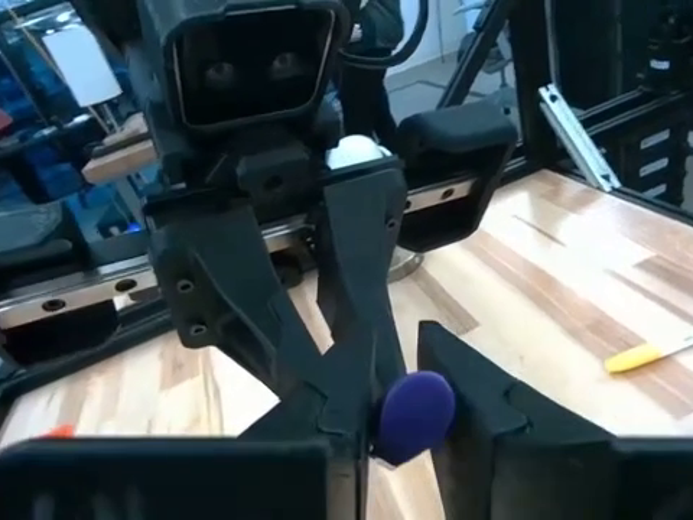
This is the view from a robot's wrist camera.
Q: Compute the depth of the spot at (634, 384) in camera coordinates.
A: 320 millimeters
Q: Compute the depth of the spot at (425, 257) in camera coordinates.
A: 531 millimeters
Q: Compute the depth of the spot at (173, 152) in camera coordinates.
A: 142 millimeters
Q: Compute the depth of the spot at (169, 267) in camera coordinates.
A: 134 millimeters
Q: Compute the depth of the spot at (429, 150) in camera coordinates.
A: 163 millimeters
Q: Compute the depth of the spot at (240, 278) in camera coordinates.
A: 128 millimeters
